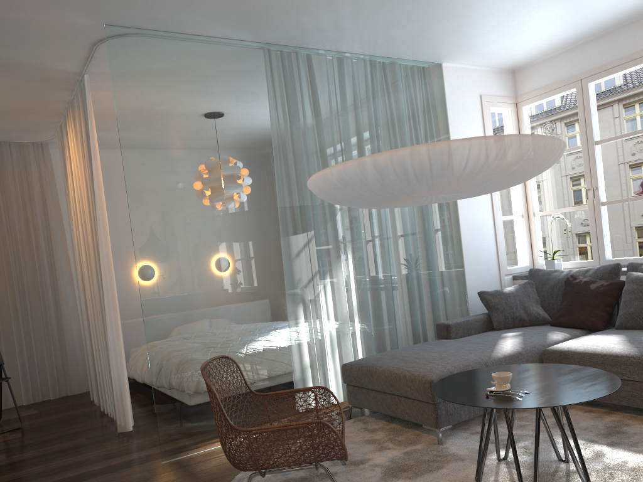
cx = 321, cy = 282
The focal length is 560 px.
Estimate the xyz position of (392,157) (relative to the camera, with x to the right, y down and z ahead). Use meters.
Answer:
(0.34, -0.59, 2.62)

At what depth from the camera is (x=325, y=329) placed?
4.23 m

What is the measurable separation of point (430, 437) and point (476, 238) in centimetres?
230

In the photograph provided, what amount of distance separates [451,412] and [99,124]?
14.5 feet

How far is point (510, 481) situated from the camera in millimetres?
2652

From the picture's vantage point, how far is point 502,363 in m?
3.57

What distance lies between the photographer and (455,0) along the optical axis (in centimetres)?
372

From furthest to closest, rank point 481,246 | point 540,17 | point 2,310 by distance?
point 2,310, point 481,246, point 540,17

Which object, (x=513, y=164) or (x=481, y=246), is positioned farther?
(x=481, y=246)

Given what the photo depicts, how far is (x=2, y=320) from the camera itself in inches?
225

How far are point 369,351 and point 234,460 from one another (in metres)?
2.00

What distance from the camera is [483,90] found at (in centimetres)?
522

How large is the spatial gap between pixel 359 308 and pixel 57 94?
304 cm

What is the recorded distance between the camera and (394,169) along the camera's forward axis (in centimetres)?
267

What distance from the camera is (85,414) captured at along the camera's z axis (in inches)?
205

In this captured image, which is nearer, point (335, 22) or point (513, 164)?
point (513, 164)

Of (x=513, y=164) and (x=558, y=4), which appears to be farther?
(x=558, y=4)

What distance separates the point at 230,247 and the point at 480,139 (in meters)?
1.92

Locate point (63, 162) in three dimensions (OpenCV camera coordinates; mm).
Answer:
(-2506, -1172, 5398)

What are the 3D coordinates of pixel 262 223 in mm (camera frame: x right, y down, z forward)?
(-425, -423, 3975)

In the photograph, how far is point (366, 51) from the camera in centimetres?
445

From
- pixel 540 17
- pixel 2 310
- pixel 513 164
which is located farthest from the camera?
pixel 2 310

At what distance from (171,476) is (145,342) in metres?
3.26
